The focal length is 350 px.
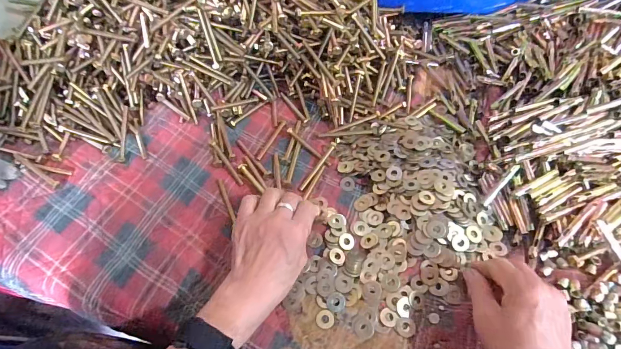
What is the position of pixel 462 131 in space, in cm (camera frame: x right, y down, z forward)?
(21.9, -6.2, 49.3)

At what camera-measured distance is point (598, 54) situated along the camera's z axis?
485 mm

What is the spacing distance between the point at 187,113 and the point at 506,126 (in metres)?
0.468

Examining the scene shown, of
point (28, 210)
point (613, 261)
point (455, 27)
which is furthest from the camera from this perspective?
point (455, 27)

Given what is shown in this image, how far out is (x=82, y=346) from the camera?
0.318 metres

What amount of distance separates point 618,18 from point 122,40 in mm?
738

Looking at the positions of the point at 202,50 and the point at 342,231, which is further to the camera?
the point at 202,50

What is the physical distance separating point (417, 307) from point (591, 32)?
503 millimetres

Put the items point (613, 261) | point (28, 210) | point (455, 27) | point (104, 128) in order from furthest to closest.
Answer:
point (455, 27)
point (104, 128)
point (28, 210)
point (613, 261)

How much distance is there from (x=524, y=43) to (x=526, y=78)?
7.1cm

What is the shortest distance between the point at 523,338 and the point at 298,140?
34.8cm

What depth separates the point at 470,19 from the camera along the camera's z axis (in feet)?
1.949

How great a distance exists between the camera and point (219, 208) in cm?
45.7

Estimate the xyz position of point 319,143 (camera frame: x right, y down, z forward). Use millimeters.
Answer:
(13, -46, 508)

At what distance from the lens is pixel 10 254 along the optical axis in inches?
17.14

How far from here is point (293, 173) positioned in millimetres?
480

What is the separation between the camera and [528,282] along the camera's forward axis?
29.0 cm

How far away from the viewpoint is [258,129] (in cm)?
53.7

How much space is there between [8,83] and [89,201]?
228 millimetres

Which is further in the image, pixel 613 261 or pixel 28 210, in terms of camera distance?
pixel 28 210

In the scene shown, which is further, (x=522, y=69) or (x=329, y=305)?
(x=522, y=69)

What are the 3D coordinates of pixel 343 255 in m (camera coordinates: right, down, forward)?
(0.039, 0.093, 0.404)

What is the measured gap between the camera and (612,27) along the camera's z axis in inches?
20.09
